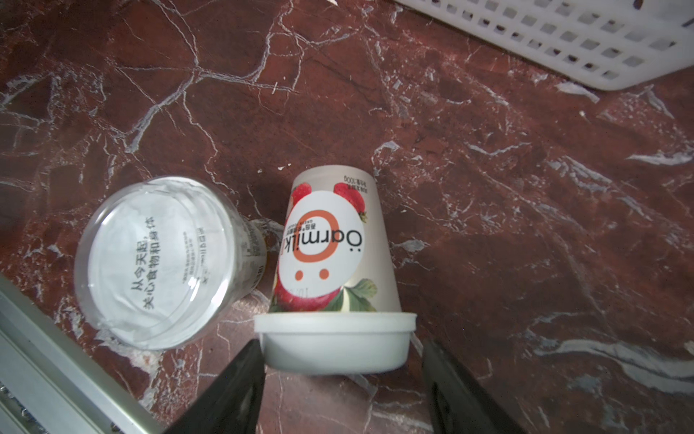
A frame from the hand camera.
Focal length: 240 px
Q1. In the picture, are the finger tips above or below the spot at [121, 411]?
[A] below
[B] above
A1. [B]

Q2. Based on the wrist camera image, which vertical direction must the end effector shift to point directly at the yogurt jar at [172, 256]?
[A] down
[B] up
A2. [B]

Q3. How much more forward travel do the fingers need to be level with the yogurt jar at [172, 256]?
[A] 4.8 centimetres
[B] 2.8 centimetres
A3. [B]

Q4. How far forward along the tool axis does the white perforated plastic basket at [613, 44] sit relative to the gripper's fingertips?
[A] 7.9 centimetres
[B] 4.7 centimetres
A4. [A]

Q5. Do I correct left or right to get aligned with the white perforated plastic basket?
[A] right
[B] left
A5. [A]

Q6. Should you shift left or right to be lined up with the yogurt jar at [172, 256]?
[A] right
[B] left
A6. [B]

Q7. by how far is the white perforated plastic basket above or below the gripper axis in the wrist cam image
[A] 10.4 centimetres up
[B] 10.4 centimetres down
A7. [A]

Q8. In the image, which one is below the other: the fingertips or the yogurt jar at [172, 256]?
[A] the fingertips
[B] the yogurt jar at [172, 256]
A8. [A]

